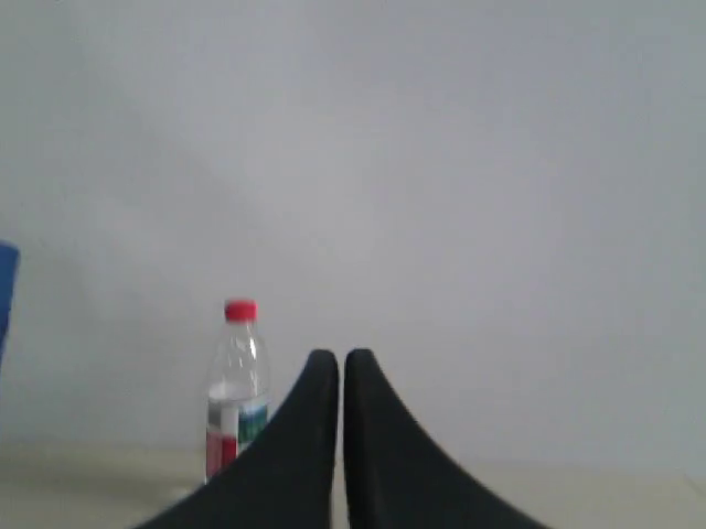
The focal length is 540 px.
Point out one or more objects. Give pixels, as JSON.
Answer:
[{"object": "blue binder", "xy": [6, 292]}, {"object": "water bottle", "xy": [234, 385]}]

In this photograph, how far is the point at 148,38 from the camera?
0.668 metres

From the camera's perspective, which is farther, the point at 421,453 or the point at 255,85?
the point at 255,85

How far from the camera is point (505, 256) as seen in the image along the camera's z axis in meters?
0.660

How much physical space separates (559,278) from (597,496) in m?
0.251

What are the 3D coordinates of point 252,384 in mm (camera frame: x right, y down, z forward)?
(-106, 152, 580)

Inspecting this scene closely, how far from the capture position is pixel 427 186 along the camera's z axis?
0.657 m

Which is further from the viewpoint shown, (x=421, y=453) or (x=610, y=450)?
(x=610, y=450)

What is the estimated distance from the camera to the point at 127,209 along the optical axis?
0.691m

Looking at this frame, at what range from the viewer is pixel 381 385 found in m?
0.099

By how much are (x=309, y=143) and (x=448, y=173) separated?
172 millimetres

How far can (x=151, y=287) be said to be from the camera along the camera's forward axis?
70.0 cm

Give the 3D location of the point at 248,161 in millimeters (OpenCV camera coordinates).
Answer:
(-127, -99, 672)

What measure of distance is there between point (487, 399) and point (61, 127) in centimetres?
63.3

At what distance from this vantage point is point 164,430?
2.373ft

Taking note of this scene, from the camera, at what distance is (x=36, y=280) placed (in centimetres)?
71.1

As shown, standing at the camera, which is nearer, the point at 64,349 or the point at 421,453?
the point at 421,453

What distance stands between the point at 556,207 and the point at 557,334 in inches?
6.10
